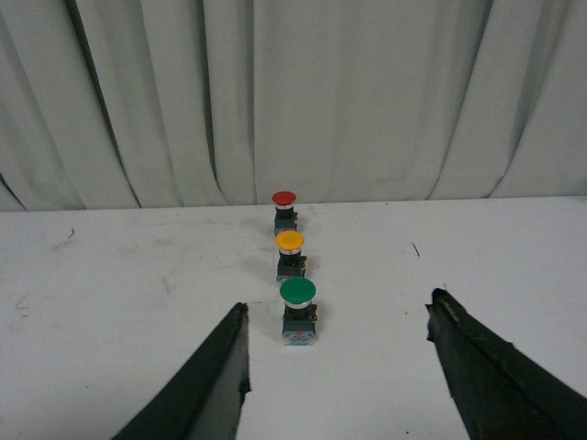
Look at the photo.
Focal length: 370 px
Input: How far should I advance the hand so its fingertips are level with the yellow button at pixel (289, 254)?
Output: 317 millimetres ahead.
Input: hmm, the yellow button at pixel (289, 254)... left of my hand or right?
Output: Left.
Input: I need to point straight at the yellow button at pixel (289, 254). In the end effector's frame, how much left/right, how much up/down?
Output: It's 15 millimetres left and 202 millimetres down in the gripper's frame.
